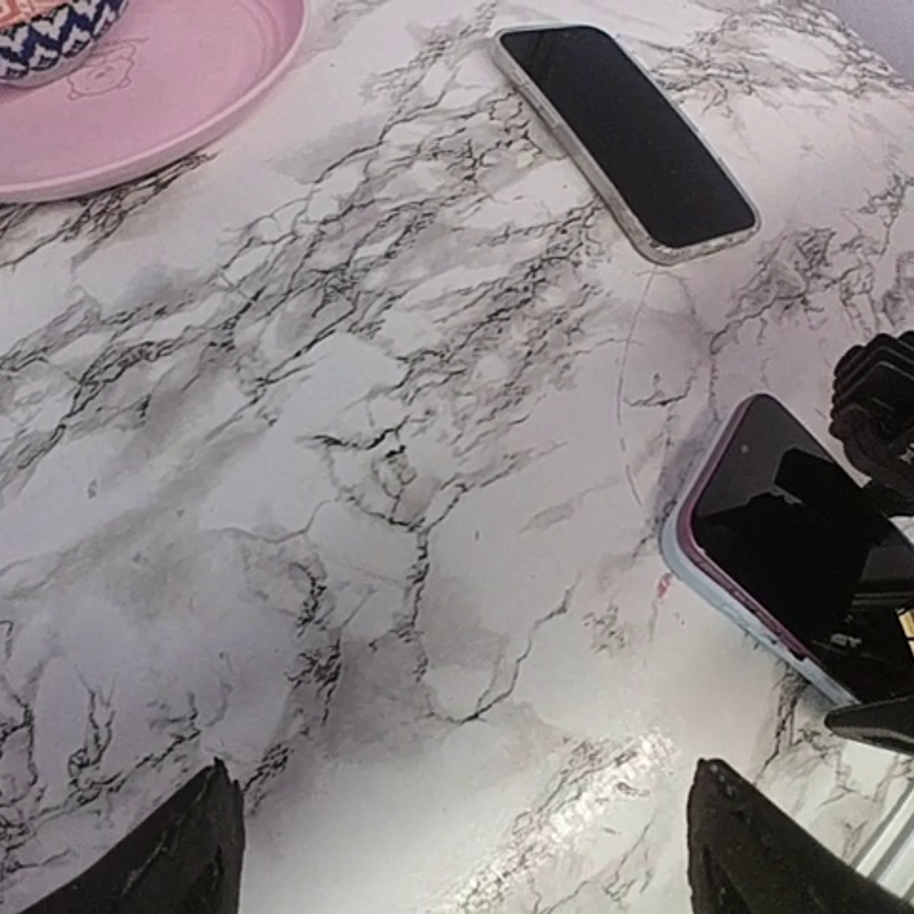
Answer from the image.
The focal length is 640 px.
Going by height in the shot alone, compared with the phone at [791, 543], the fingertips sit lower.
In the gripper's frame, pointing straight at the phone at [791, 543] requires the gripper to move down.
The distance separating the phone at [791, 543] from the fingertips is 16cm.
